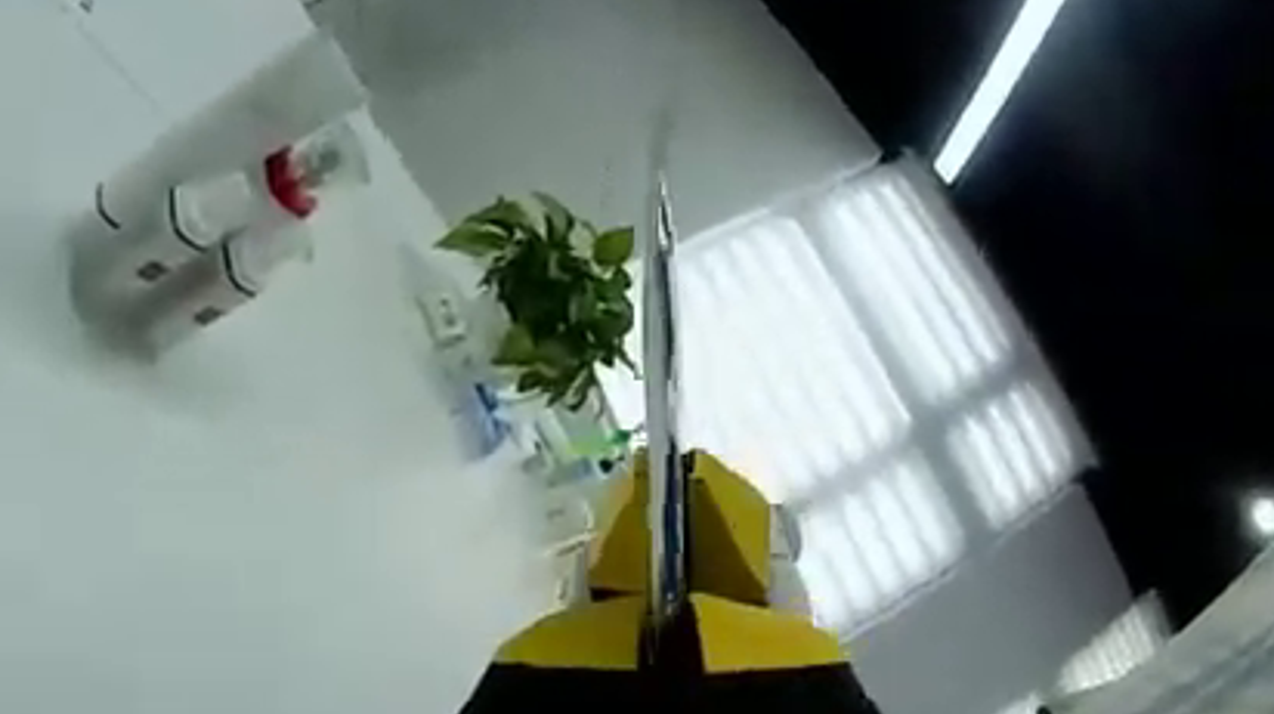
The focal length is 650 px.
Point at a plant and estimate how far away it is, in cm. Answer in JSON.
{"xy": [561, 279], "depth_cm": 102.1}
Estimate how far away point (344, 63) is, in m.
0.27
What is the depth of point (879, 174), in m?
2.76
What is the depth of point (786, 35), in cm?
305.3
